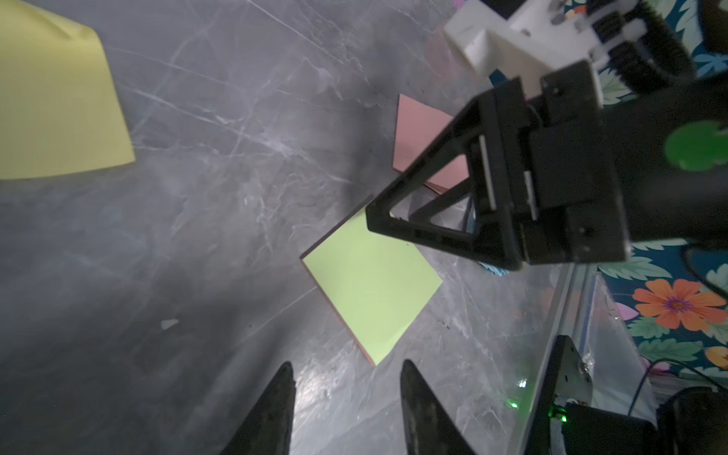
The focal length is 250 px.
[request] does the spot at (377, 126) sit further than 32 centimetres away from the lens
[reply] no
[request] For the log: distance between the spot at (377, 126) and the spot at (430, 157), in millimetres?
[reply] I get 106 millimetres.
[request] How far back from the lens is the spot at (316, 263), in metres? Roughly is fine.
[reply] About 0.15 metres from the camera.
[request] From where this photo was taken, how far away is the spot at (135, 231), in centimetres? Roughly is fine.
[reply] Somewhere near 11 centimetres.
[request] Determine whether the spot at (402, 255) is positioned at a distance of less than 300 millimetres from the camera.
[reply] yes
